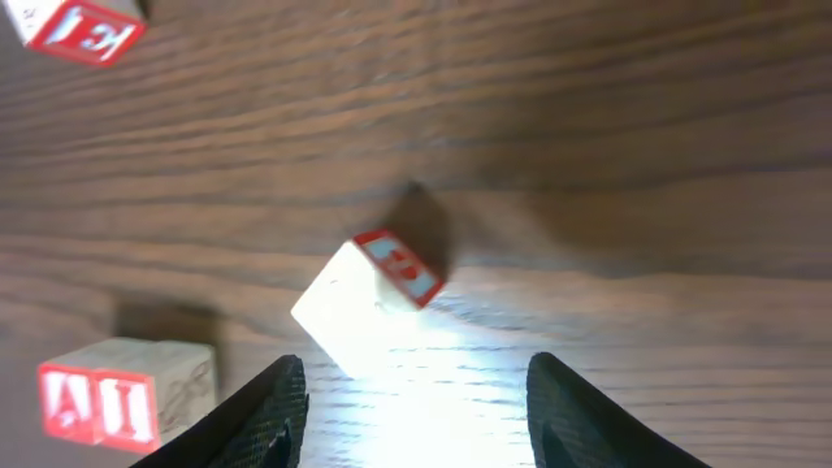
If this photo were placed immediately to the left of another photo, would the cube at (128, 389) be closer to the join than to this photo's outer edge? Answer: no
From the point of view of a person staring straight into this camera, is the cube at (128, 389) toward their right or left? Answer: right
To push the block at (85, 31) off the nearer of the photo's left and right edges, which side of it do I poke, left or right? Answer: right
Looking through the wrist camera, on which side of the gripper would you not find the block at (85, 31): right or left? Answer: right
